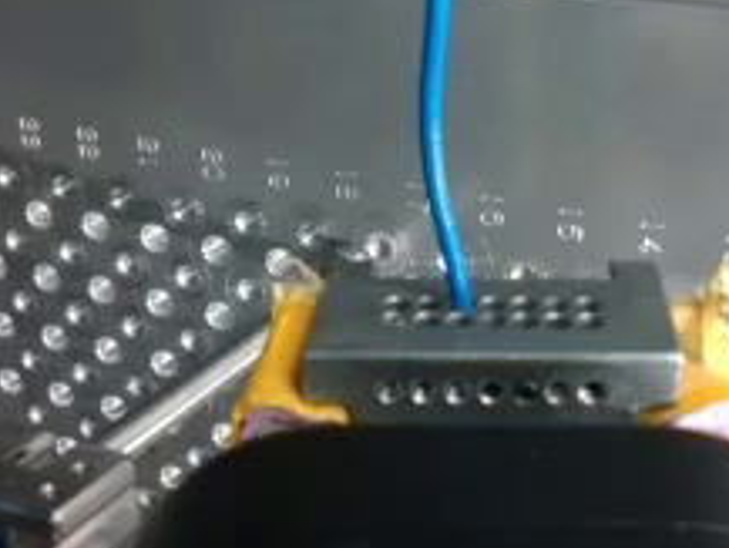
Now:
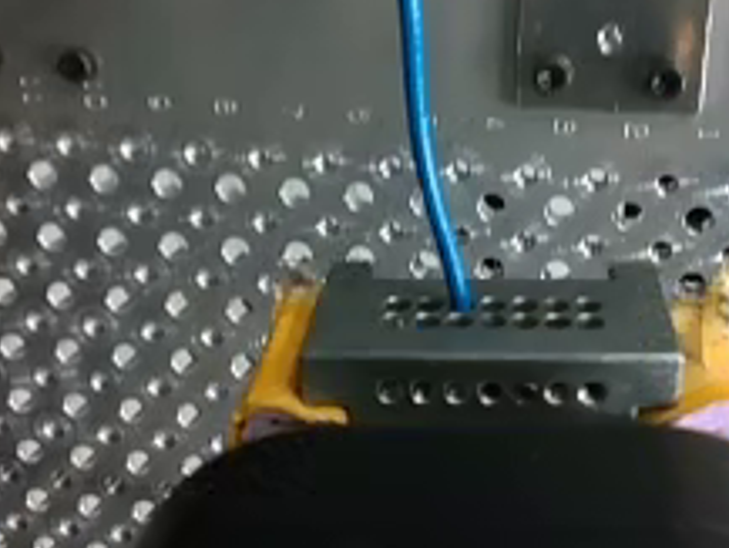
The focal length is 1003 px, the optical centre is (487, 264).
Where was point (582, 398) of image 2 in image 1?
moved
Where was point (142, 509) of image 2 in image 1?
out of view
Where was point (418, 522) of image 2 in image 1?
on the gripper
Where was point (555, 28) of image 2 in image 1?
out of view
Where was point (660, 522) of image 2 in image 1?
on the gripper
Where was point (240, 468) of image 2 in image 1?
on the gripper
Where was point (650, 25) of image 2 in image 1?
out of view
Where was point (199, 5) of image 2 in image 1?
out of view
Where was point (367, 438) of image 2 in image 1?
on the gripper
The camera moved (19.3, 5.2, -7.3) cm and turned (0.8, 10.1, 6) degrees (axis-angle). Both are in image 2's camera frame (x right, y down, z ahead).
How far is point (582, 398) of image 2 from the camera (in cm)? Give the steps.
Same point in image 1: it moved, so can't triangulate
Estimated depth ~ 11.4 cm
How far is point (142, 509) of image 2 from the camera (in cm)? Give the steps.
Same point in image 1: out of view, so can't triangulate
Estimated depth ~ 35.8 cm
